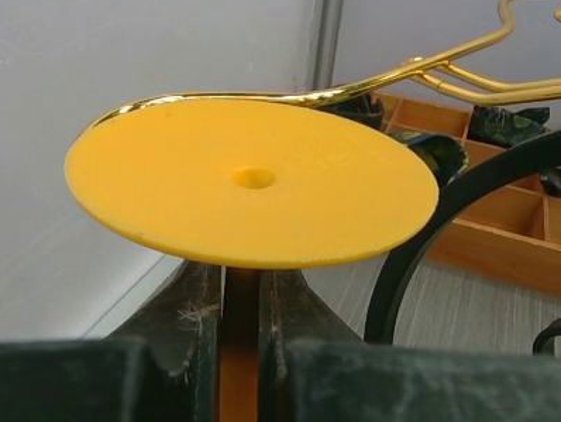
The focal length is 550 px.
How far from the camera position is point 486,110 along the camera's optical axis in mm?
636

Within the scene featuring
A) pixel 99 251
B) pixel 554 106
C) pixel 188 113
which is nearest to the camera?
pixel 188 113

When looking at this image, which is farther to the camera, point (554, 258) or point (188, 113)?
point (554, 258)

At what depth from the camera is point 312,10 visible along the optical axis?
69.0 centimetres

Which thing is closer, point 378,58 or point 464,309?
point 464,309

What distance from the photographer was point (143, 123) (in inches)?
4.95

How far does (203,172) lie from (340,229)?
0.030 metres

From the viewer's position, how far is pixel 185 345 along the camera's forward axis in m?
0.079

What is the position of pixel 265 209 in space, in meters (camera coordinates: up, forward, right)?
(0.000, 0.099, -0.003)

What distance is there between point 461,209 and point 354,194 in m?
0.097

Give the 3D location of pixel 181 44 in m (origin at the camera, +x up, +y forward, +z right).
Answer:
(0.134, 0.437, -0.080)

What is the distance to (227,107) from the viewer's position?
0.139 meters

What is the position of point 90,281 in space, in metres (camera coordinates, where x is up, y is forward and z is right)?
(-0.054, 0.419, -0.146)

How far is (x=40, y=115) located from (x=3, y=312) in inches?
4.98

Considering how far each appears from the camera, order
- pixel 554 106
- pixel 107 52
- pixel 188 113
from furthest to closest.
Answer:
pixel 554 106 → pixel 107 52 → pixel 188 113

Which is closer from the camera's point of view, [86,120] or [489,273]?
[86,120]

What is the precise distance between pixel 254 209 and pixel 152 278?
0.392m

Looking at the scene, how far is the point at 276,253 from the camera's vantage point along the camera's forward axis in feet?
0.288

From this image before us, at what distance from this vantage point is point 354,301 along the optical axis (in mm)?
469

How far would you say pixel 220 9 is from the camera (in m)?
0.478

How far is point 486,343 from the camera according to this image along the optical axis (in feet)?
1.455

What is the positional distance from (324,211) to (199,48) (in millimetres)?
398

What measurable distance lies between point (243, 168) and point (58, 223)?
28.9 cm
